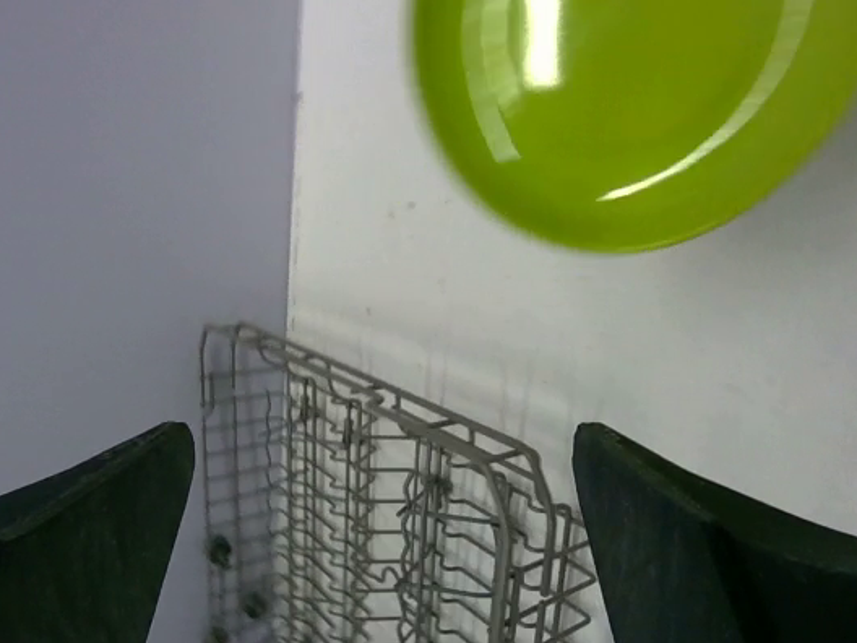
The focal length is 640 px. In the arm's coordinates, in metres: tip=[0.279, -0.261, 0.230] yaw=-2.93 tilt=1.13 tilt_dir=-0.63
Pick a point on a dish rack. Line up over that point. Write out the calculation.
Dish rack: pixel (401, 570)
Where the gripper would land: (816, 356)
Gap right in the image ≈ -0.300 m
Gap up in the image ≈ -0.214 m
Image right, in the arm's axes = (cos(yaw), sin(yaw)) = (cos(-2.93), sin(-2.93)) = (-0.978, -0.210)
Image up, in the arm's axes = (-sin(yaw), cos(yaw)) = (0.210, -0.978)
Move = gap right · image right + gap up · image up = -0.300 · (-0.978, -0.210) + (-0.214) · (0.210, -0.978) = (0.248, 0.272) m
Goal = tip + move = (0.279, -0.261) + (0.248, 0.272) = (0.527, 0.011) m
Distance to move = √(0.248² + 0.272²) = 0.368 m
Lined up to begin with (within 0.02 m)? 0.368 ≥ 0.02, so no
